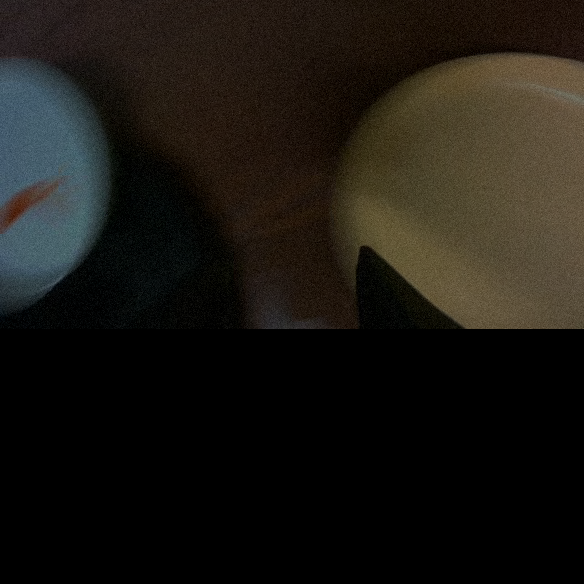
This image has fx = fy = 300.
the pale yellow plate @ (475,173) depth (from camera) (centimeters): 19.1
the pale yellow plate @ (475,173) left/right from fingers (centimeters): 12.1 right
